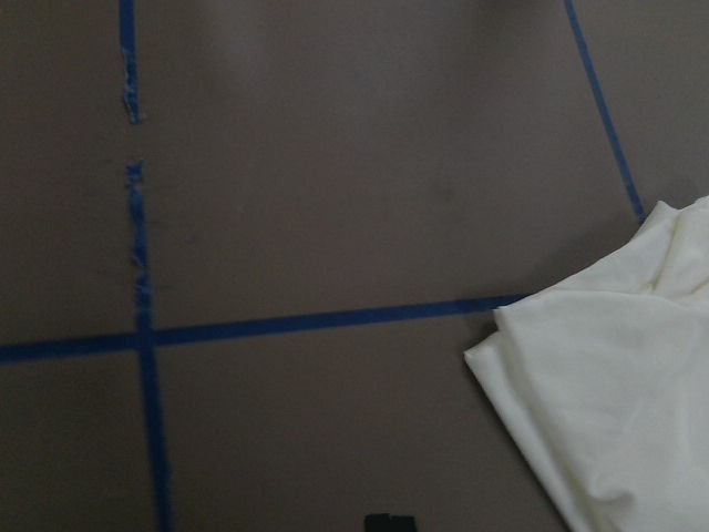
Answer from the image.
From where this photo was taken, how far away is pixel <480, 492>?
Around 332 millimeters
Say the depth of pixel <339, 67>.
Around 406 millimeters
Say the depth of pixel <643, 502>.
Around 357 millimeters
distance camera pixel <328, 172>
Around 375 millimeters
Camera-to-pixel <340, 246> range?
Around 358 millimeters
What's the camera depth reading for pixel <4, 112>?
Around 329 millimeters
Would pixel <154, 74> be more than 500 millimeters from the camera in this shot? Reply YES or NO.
NO
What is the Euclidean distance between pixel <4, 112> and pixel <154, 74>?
Around 97 millimeters
